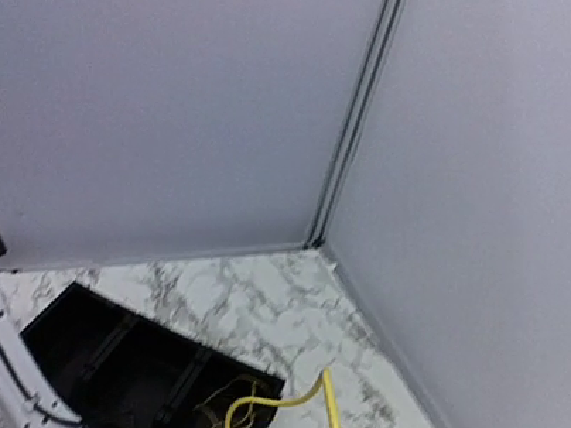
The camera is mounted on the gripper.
Prompt: Along the viewing direction, how far away is the surface at (x=317, y=273)?
Response: about 98.3 centimetres

Prompt: Which is more close to camera, the surface at (x=3, y=82) or the surface at (x=399, y=286)?
Response: the surface at (x=3, y=82)

Prompt: Work out how far the surface at (x=304, y=12) is from the surface at (x=3, y=82).
Response: about 51.2 centimetres

Prompt: The surface at (x=462, y=74) and the surface at (x=342, y=132): which is further from the camera?
Response: the surface at (x=342, y=132)

